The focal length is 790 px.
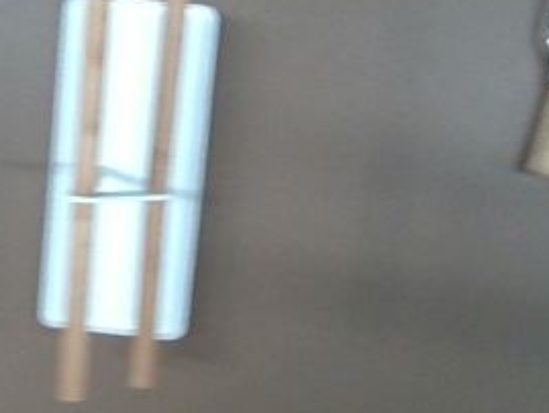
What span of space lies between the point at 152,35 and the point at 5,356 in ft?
0.861

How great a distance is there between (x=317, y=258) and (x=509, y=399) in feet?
0.587

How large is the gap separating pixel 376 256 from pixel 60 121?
248mm

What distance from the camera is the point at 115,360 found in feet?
1.922

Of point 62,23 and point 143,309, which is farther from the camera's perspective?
point 62,23

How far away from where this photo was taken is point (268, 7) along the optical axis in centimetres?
55.5

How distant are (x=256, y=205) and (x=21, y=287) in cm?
18.3

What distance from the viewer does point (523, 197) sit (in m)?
0.599

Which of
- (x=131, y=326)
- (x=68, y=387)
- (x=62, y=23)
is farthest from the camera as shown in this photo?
(x=131, y=326)

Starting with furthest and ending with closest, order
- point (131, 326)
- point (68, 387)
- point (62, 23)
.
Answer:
point (131, 326) > point (62, 23) > point (68, 387)

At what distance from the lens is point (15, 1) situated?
1.747 feet

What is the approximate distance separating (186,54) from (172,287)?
6.61 inches

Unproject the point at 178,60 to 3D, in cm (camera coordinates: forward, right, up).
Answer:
(45.5, -5.6, 8.5)

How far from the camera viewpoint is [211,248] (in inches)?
22.80

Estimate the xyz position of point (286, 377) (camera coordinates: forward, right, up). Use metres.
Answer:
(0.602, 0.007, -0.127)

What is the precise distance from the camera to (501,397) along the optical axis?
24.54 inches

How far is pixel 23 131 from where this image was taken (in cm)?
54.9

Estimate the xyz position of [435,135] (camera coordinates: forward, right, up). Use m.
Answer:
(0.584, 0.111, 0.050)

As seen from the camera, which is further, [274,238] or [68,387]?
[274,238]

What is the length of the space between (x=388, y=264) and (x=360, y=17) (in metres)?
0.178

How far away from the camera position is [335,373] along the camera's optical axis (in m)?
0.606

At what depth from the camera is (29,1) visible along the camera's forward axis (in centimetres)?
53.4
